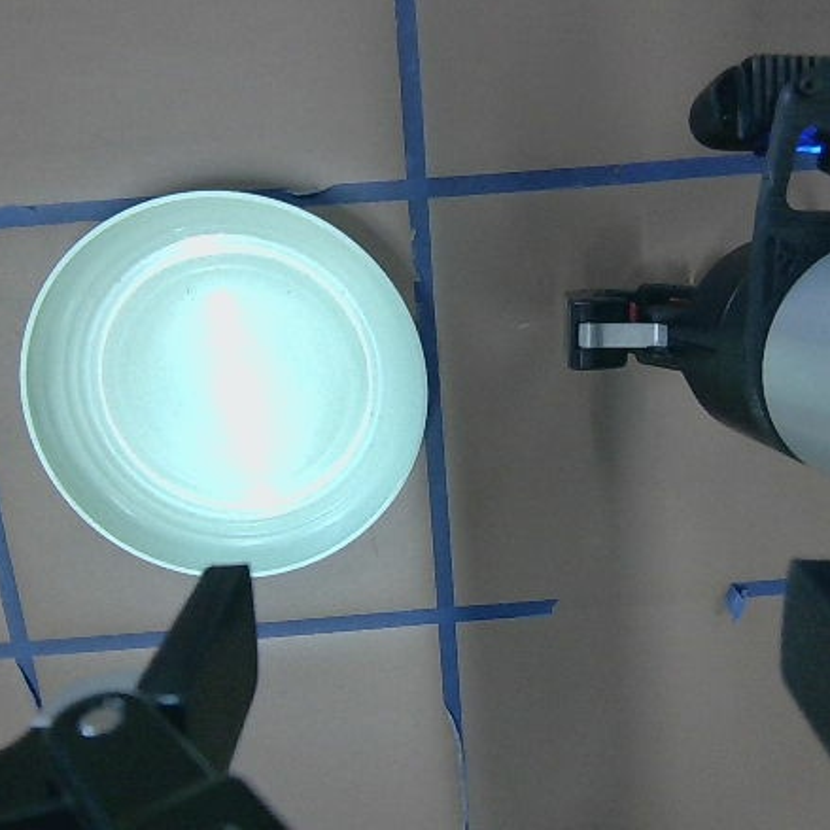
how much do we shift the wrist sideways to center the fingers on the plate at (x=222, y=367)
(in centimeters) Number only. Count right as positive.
-13.5

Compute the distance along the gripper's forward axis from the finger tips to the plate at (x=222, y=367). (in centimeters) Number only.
28.8

